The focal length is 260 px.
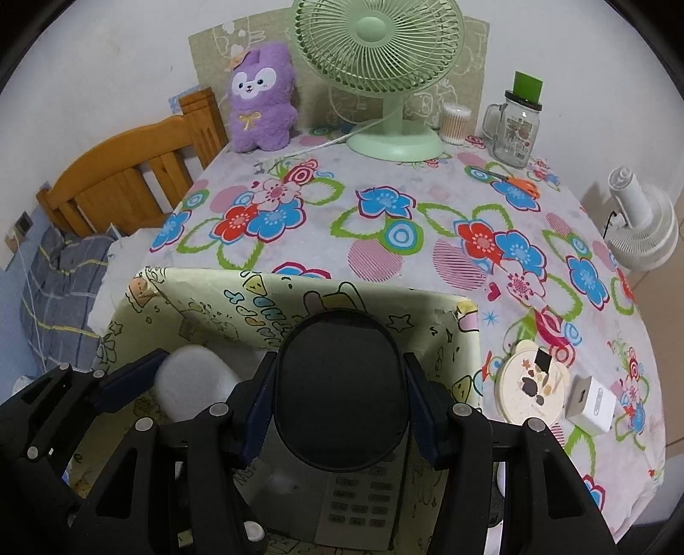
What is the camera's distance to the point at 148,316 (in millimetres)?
137

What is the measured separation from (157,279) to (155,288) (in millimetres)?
11

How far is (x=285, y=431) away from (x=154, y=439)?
0.169ft

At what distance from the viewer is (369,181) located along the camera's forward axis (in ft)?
1.093

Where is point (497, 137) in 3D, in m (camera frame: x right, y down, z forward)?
(0.284, -0.280, 0.351)

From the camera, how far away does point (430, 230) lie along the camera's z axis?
271mm

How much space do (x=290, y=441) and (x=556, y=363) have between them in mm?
222

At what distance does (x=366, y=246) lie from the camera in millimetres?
261

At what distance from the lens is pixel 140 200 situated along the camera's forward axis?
1.891ft

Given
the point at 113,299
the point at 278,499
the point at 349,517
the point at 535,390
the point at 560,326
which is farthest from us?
the point at 113,299

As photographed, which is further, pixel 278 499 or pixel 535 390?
pixel 535 390

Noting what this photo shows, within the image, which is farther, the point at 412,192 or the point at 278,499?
the point at 412,192

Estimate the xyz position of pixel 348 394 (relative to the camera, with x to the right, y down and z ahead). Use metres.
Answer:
(0.004, 0.041, 0.100)

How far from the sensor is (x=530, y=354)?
175 mm

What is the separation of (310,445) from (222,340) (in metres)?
0.124

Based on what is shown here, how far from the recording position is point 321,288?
0.118 meters

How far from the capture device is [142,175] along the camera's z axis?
0.532m
